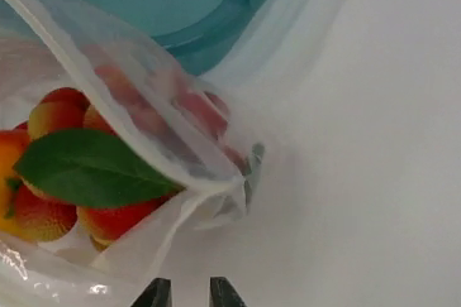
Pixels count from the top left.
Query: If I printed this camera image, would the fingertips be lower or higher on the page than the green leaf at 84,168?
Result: In the camera image, the fingertips appear lower than the green leaf at 84,168.
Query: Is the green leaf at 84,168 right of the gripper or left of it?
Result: It's left for the green leaf at 84,168.
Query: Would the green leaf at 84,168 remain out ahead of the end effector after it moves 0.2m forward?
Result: no
